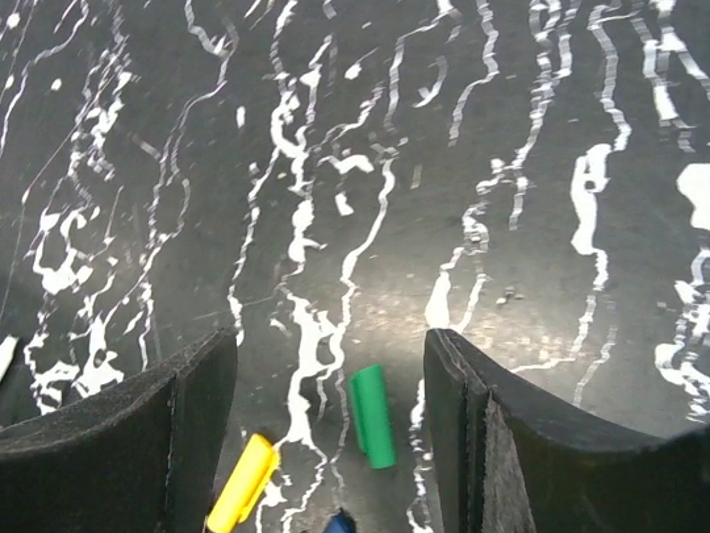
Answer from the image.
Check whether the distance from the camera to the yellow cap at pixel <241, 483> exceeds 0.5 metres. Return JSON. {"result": false}
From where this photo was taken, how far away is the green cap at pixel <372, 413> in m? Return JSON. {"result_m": 0.213}
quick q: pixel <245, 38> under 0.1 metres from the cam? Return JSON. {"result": false}
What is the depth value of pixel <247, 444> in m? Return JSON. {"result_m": 0.226}
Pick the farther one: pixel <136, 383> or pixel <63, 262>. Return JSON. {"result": "pixel <63, 262>"}
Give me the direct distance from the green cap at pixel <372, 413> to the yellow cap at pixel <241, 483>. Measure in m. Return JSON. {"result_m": 0.062}
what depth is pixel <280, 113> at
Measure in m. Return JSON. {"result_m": 0.254}
